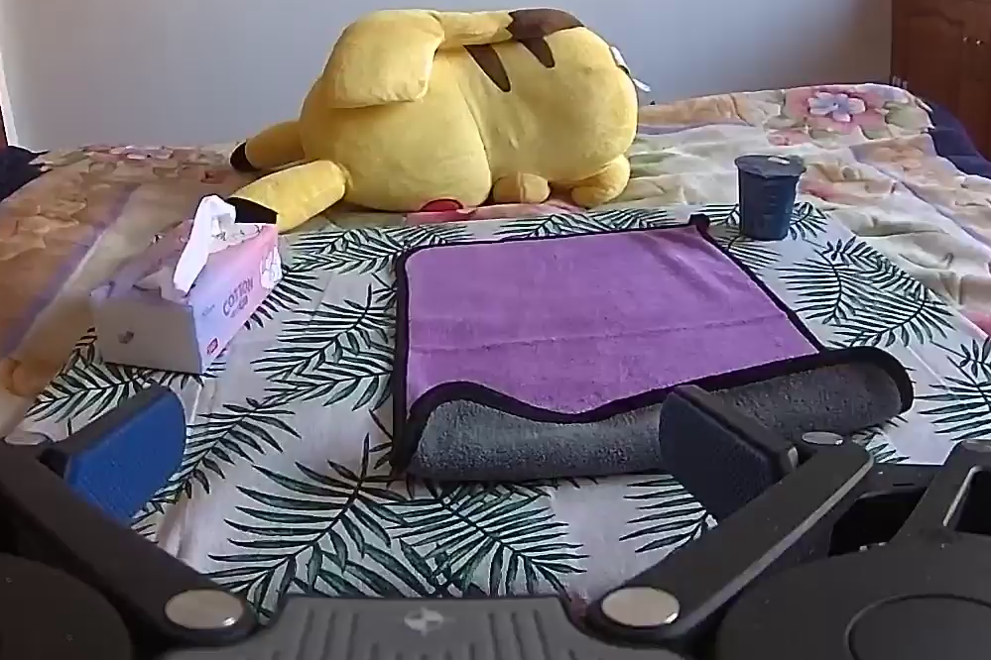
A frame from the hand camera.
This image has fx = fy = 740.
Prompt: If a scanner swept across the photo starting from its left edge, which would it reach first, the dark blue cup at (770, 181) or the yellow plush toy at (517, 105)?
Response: The yellow plush toy.

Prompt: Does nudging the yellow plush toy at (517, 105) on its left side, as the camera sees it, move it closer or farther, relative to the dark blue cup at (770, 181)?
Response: Closer.

